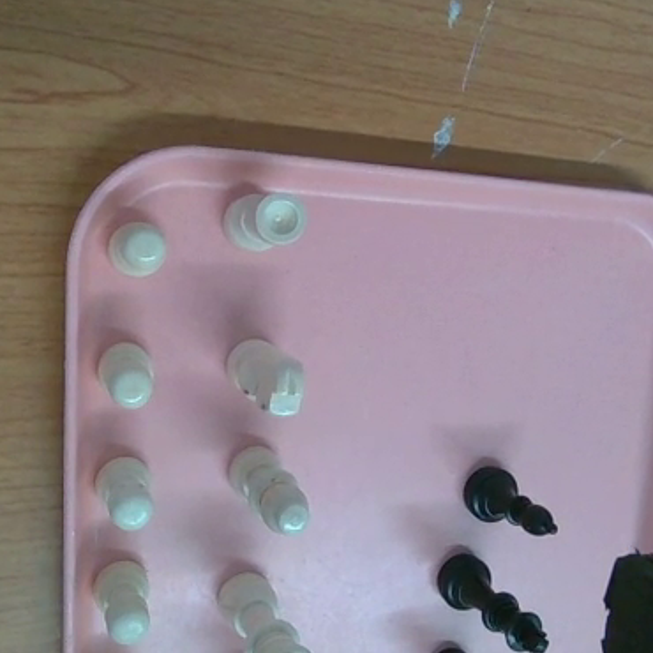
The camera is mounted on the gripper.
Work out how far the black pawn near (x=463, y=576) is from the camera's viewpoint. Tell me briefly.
24.0cm or so.
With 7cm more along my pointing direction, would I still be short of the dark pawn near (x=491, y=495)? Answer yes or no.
yes
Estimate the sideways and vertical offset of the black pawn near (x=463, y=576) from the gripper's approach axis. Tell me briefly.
It's 6.2cm to the right and 10.1cm down.
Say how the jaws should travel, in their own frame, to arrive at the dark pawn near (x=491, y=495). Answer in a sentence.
The gripper should go 7.0cm to the right, 7.4cm down and 12.3cm forward.
